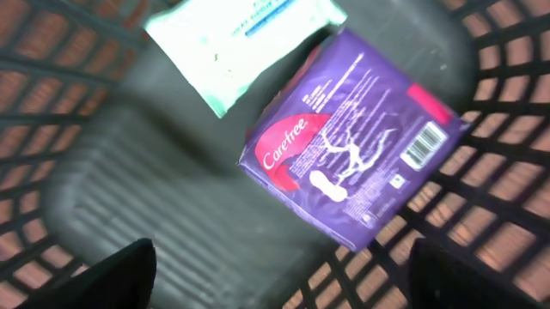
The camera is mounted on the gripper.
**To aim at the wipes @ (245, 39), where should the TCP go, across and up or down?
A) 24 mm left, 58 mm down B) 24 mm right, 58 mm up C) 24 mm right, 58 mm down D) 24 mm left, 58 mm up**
D

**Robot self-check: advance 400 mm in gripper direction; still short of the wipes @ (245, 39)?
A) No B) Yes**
A

